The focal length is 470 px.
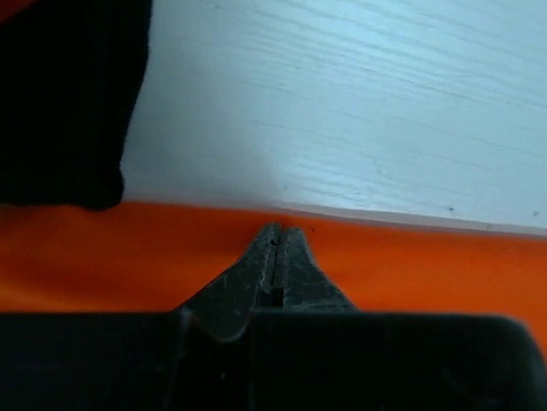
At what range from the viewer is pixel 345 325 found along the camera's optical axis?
3.5 cm

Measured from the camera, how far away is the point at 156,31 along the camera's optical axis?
5.14 inches

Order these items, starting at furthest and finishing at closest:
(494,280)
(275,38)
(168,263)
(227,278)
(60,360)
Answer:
(494,280) → (168,263) → (275,38) → (227,278) → (60,360)

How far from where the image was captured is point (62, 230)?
5.83 inches

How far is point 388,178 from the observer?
15.9cm

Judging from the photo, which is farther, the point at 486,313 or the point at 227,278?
the point at 486,313

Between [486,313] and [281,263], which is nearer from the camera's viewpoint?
[281,263]

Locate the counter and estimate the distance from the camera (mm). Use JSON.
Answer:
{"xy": [428, 51], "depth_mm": 143}

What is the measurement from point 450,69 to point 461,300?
0.300 ft

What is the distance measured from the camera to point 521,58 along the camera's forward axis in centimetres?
14.8

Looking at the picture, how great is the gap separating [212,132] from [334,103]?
0.129 feet

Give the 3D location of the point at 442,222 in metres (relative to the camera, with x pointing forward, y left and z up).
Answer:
(0.170, -0.063, -0.006)

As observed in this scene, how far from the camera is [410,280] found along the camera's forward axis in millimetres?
174

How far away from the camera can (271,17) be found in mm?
133

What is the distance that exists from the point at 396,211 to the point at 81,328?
142 millimetres

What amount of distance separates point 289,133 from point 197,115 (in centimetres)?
2.9

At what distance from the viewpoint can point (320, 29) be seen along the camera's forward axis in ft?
0.447

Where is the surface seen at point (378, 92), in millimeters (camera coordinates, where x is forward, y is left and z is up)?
(146, -34, 36)
